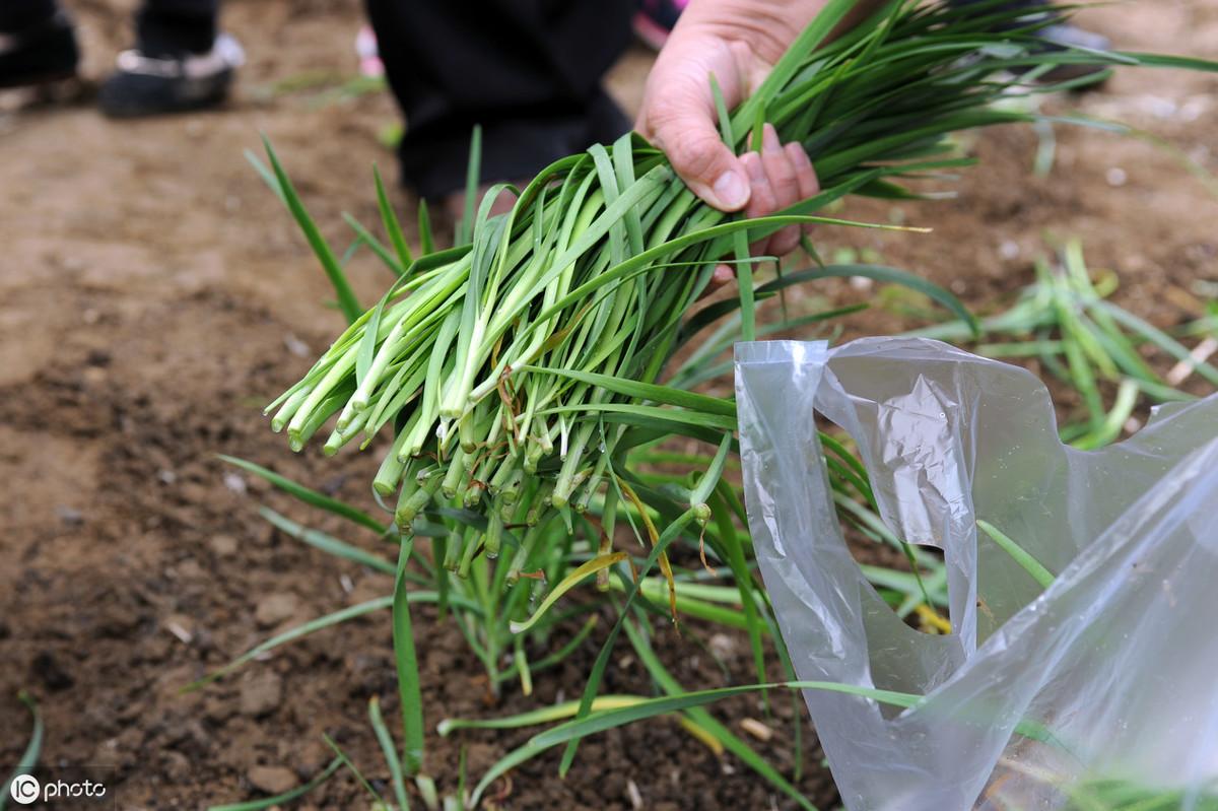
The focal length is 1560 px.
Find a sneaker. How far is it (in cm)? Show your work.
Location: (171, 80)
Edges: (98, 98), (244, 62)
Apparent size = sqrt((244 - 98)^2 + (98 - 62)^2) = 150 px
True size ≈ 20.2 cm
Depth = focal length * true size / apparent size = 1560 * 20.2 / 150 = 210.1 cm
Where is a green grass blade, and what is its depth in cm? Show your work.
Location: (616, 628)
Edges: (558, 767), (689, 510)
Apparent size = sqrt((689 - 558)^2 + (767 - 510)^2) = 288 px
True size ≈ 17.3 cm
Depth = focal length * true size / apparent size = 1560 * 17.3 / 288 = 93.7 cm
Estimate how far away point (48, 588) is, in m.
1.225
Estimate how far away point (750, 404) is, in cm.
90.7
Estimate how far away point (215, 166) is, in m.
1.930
